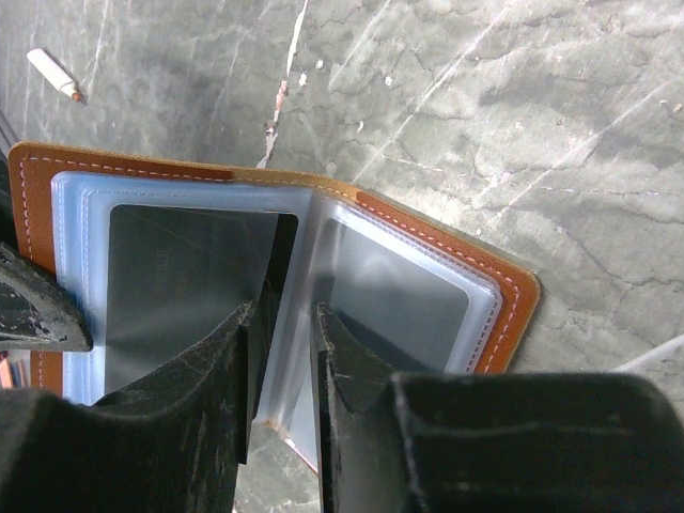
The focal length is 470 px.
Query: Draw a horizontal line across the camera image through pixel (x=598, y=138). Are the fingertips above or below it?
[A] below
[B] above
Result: A
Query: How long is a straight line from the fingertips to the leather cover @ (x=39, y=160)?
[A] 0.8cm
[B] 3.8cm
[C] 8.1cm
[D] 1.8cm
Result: C
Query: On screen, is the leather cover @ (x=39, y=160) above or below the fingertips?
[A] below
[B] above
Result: B
